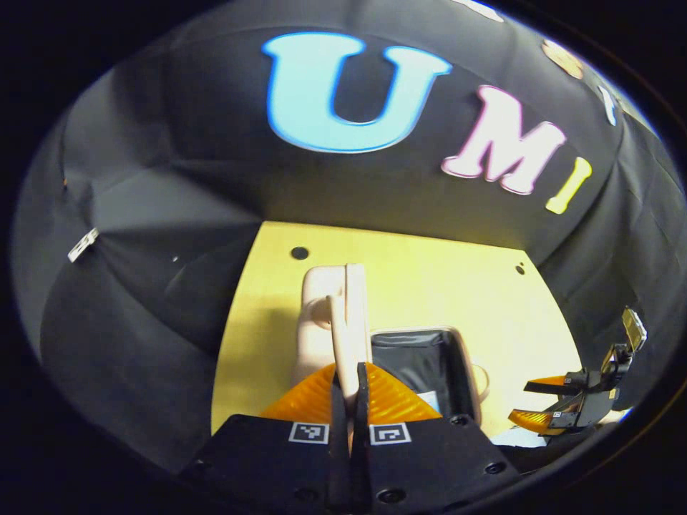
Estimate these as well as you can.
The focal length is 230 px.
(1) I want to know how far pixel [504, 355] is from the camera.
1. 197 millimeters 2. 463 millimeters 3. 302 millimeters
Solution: 2.
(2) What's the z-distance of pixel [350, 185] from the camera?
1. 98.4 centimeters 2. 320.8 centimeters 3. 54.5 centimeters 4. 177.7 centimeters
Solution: 3.
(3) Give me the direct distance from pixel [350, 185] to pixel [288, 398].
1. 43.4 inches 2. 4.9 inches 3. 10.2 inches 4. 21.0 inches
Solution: 4.
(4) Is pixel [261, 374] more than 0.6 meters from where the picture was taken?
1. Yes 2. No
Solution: 2.
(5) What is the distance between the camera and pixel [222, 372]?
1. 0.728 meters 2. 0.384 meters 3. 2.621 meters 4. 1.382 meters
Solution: 2.
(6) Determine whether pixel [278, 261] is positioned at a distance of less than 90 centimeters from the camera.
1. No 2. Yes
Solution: 2.
